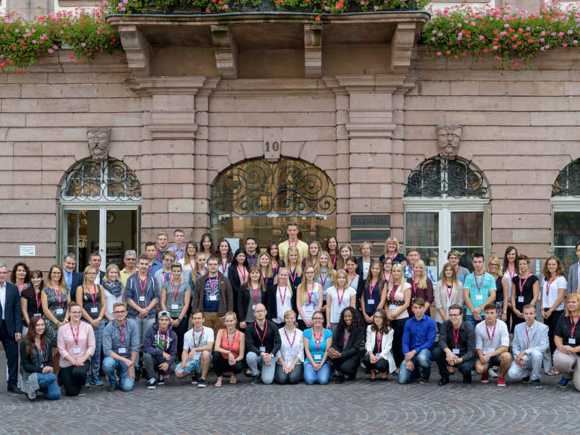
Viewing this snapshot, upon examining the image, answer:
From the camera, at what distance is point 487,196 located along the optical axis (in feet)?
47.6

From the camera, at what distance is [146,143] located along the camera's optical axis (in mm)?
14479

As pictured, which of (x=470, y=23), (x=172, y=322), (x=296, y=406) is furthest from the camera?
(x=470, y=23)

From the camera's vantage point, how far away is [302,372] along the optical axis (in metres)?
10.2

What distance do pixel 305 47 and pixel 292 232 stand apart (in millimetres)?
4118

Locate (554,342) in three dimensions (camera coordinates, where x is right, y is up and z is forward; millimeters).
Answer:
(4113, -1940, 10137)

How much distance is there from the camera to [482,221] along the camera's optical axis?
1469cm

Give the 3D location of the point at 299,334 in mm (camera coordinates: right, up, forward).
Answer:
(154, -1841, 10249)

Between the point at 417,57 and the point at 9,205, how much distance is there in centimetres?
954

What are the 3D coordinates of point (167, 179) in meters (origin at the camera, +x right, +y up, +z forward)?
(-2.66, 0.83, 14.31)

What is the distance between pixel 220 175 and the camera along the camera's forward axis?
1467 centimetres

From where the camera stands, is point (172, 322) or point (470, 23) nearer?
point (172, 322)

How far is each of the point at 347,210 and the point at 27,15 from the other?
830 centimetres

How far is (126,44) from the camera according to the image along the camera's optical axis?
13.5 metres

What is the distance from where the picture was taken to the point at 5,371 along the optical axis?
11.1 m

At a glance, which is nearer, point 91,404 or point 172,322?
point 91,404

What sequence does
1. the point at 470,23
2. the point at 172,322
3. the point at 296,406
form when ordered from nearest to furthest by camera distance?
1. the point at 296,406
2. the point at 172,322
3. the point at 470,23

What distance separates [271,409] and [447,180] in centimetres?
800

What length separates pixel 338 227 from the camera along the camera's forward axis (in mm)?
14271

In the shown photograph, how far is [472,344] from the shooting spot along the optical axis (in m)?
9.94

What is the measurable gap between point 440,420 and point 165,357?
428 centimetres

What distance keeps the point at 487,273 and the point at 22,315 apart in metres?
7.49

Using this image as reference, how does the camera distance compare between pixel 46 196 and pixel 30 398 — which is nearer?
pixel 30 398
